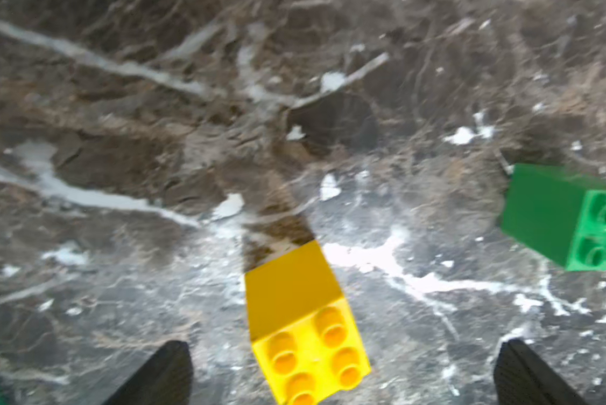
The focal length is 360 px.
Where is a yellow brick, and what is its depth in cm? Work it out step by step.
Pixel: (307, 343)
Endpoints: (255, 354), (349, 308)
Size in pixels = √((349 - 255)² + (354 - 308)²) = 105 px
Actual size ≈ 3.1 cm
Depth = focal length × actual size / size in pixels = 360 × 3.1 / 105 = 10.6 cm
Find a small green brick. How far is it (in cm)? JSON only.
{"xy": [576, 217], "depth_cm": 14.0}
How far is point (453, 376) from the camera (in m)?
0.19
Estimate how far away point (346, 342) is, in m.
0.11
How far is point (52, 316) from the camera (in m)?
0.12
